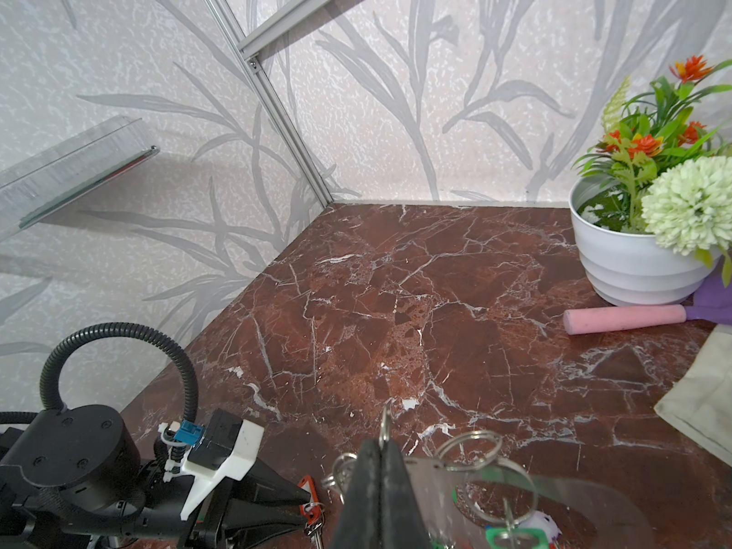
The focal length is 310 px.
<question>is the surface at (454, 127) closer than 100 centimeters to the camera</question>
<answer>Yep.</answer>
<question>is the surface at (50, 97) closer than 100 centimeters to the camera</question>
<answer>Yep.</answer>
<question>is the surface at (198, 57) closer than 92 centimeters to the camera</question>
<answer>Yep.</answer>
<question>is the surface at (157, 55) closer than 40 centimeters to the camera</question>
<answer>Nope.</answer>
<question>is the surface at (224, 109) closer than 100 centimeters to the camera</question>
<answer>Yep.</answer>
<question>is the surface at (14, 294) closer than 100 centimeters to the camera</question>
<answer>Yep.</answer>
